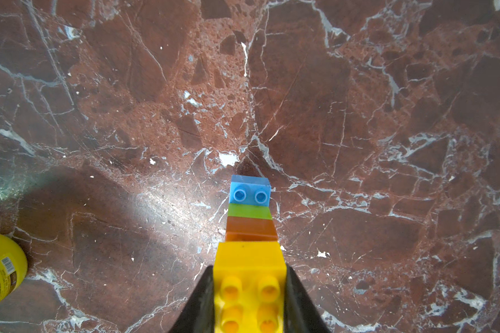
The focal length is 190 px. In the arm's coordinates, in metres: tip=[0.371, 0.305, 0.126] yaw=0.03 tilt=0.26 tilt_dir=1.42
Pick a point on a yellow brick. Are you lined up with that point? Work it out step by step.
Yellow brick: pixel (249, 269)
Going straight down, the gripper lands at: (249, 273)
Gap right in the image ≈ -0.001 m
Gap up in the image ≈ 0.011 m
Image right, in the arm's axes = (cos(yaw), sin(yaw)) = (cos(0.03), sin(0.03)) = (1.000, 0.030)
Image up, in the arm's axes = (-sin(yaw), cos(yaw)) = (-0.030, 1.000)
Move = gap right × image right + gap up × image up = -0.001 × (1.000, 0.030) + 0.011 × (-0.030, 1.000) = (-0.001, 0.011) m
New position = tip + move = (0.371, 0.305) + (-0.001, 0.011) = (0.370, 0.316) m
Distance to move = √((-0.001)² + 0.011²) = 0.011 m
Lined up (within 0.02 m)? 0.011 < 0.02, so yes
